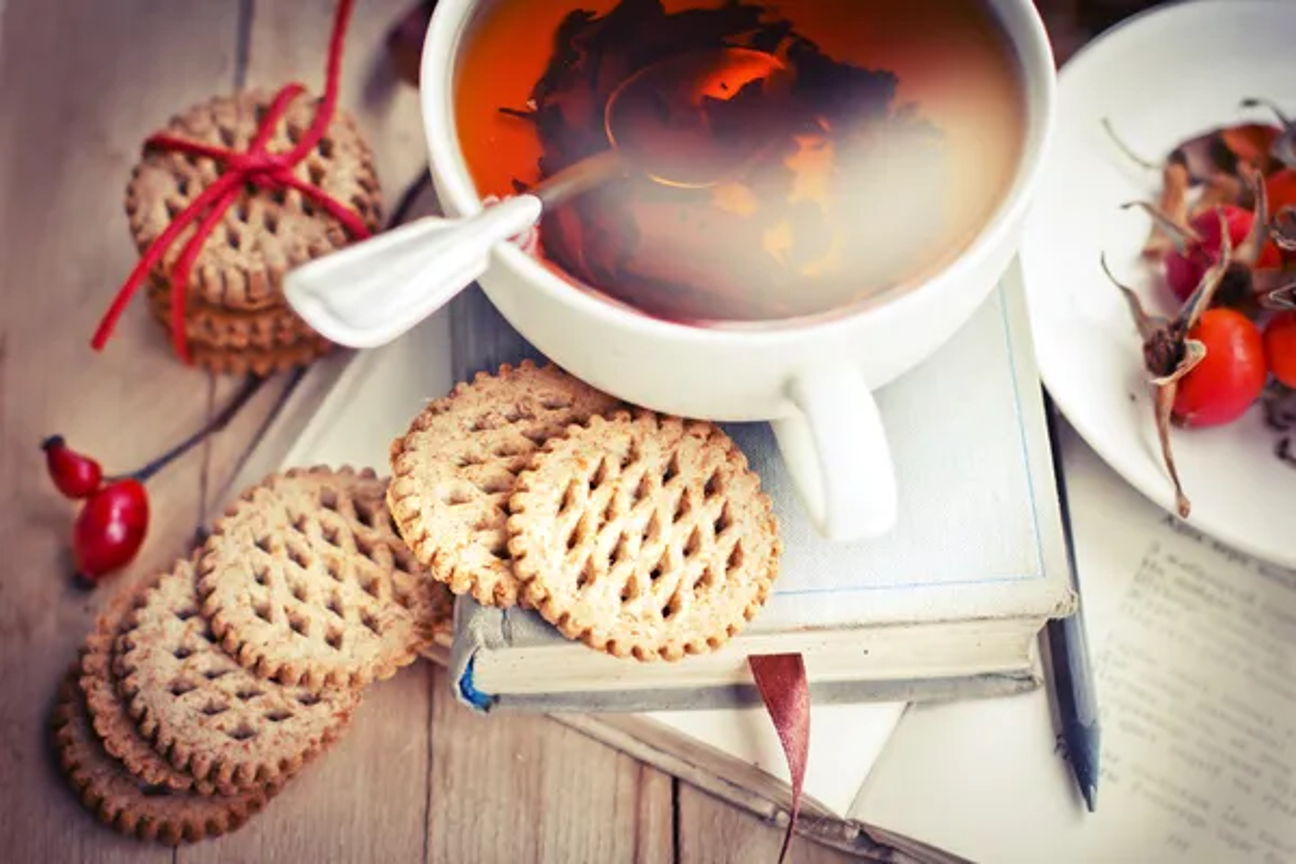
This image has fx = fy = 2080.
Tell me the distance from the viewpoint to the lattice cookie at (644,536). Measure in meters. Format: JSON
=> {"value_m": 0.458}
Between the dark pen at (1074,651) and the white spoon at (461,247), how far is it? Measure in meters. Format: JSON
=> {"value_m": 0.199}
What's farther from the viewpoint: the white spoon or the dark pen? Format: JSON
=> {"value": "dark pen"}
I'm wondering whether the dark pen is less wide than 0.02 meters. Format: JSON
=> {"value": true}
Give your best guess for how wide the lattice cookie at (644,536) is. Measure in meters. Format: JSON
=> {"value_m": 0.060}
